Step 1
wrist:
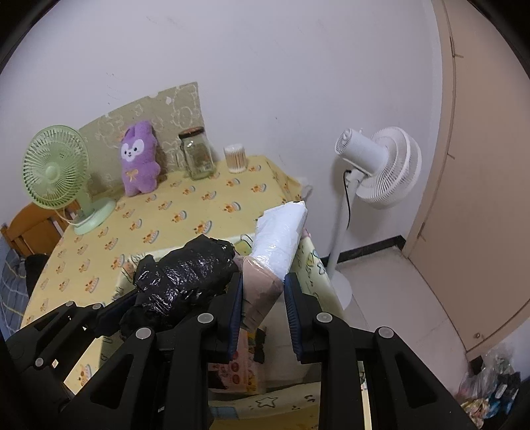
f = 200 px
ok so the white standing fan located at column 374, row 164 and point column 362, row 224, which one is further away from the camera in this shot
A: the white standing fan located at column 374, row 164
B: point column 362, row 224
B

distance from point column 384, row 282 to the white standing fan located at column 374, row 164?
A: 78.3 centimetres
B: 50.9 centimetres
A

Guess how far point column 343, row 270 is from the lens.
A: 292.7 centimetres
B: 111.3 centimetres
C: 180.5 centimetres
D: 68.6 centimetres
B

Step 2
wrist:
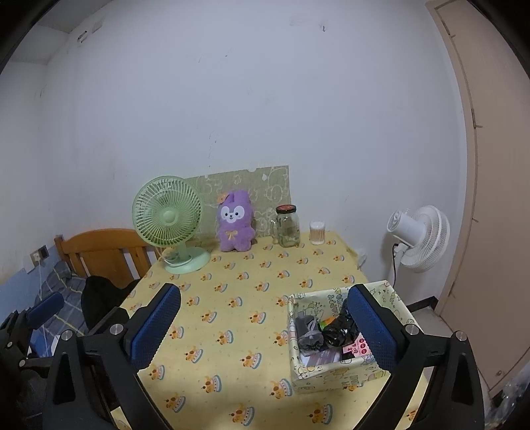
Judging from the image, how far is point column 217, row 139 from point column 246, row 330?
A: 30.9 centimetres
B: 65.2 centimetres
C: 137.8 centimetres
B

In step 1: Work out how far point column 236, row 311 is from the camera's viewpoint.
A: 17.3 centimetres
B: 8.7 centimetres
B

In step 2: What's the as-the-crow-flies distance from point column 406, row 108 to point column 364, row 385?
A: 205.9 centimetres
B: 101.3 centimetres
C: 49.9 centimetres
B

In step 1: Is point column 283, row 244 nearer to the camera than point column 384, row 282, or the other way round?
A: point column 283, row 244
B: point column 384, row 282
A

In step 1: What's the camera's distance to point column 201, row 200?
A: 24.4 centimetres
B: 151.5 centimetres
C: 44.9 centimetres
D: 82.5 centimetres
C

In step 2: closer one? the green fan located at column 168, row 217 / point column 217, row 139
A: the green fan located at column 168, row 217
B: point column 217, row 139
A

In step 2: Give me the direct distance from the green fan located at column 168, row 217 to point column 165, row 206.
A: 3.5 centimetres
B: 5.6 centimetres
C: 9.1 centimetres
A

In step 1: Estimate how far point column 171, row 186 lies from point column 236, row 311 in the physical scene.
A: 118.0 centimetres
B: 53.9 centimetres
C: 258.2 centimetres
B

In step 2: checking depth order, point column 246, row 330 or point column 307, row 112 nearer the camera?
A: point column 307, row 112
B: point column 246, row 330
B

